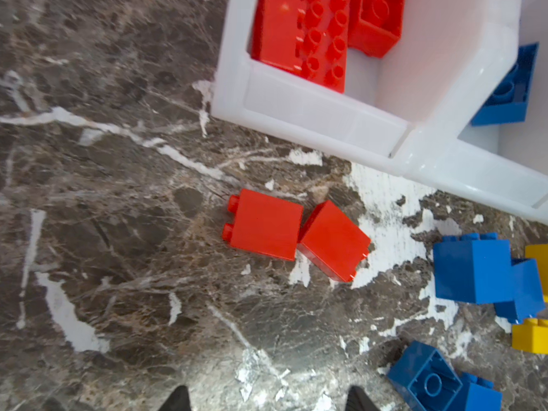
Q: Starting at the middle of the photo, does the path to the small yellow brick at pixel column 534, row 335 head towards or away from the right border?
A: towards
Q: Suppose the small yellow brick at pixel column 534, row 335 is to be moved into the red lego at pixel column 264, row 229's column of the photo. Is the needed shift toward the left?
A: yes
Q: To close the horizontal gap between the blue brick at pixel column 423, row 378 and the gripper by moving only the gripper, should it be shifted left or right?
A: right
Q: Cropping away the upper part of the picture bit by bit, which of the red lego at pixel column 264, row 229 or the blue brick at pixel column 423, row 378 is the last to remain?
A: the blue brick
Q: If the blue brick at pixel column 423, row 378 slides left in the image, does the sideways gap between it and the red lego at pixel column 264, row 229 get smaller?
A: yes
